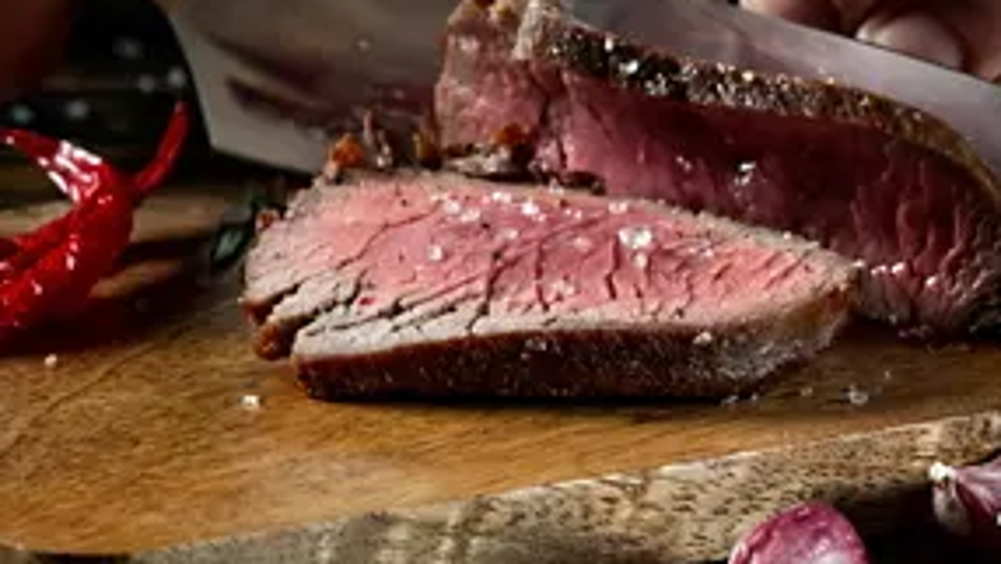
Query: Verify: width of the steak slice at (x=533, y=292) > 1.7 centimetres? Answer in JSON.
Result: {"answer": true}
Query: The steak slice at (x=533, y=292) — real length? Use cm. Answer in JSON.
Result: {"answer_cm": 8}
Query: So how far is the steak slice at (x=533, y=292) from the red chili pepper at (x=43, y=253)? Use cm. Answer in JSON.
Result: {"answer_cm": 8}
